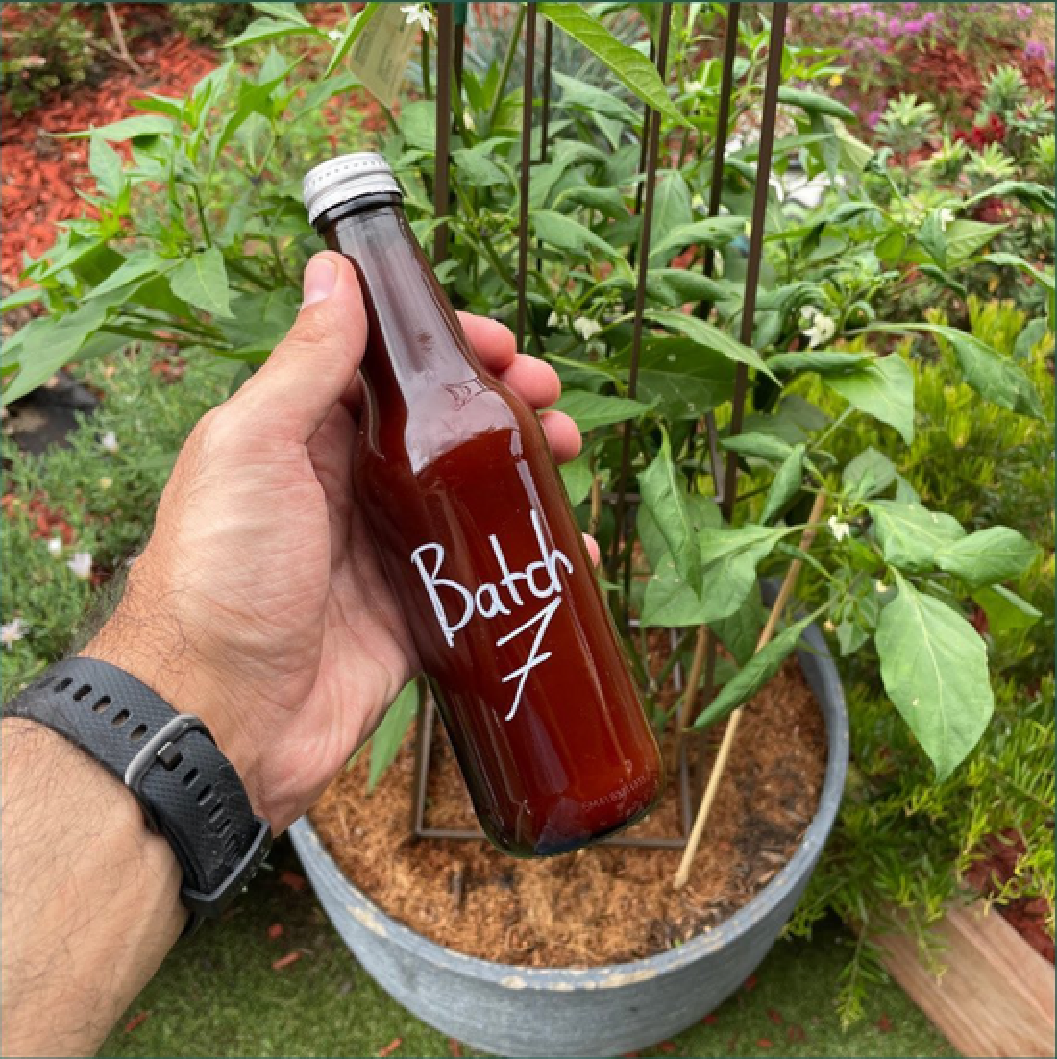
camera-to-bamboo stake @ <738, 712> distance: 29.5 in.
